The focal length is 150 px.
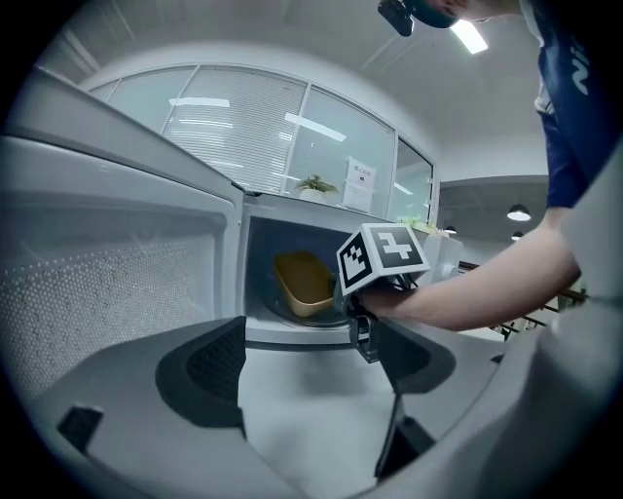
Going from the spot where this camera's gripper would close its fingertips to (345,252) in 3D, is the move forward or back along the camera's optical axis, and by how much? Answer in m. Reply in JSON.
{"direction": "forward", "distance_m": 0.080}

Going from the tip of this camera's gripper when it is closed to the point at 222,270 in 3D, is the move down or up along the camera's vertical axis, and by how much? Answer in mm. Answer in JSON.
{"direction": "up", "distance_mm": 29}

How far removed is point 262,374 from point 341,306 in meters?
0.156

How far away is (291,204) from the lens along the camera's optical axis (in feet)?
0.653

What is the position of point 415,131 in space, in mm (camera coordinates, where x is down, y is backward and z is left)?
(-1605, -1439, -1389)

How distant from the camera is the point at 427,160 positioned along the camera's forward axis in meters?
1.621

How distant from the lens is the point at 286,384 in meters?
0.162

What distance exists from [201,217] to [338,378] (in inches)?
10.92

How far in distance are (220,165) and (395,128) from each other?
1.904m

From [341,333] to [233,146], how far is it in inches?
50.77

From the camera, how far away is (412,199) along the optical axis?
169.7 centimetres

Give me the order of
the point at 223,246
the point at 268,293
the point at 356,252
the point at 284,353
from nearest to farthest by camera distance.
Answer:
the point at 223,246, the point at 356,252, the point at 284,353, the point at 268,293

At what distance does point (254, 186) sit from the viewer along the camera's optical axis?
994 mm

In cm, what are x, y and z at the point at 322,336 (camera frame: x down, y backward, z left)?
(15.7, -23.9, -1.7)

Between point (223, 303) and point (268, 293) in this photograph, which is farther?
point (268, 293)

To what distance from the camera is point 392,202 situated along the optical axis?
145.4 cm

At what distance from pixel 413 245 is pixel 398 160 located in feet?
6.446

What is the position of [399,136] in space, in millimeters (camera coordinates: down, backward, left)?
(-1376, -1394, -1062)

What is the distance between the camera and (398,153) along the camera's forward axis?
1.480m

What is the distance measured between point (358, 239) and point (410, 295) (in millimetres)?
89

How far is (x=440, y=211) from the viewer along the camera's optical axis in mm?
2743

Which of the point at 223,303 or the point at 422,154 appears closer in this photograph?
the point at 223,303

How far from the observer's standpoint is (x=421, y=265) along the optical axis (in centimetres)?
13.5

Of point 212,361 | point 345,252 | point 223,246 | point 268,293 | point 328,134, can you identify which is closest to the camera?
point 212,361

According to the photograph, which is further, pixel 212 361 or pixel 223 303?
pixel 223 303

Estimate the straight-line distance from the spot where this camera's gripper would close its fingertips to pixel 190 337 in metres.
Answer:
0.090

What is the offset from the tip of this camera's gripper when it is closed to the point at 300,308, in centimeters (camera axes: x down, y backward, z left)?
(5.3, -14.0, 3.1)
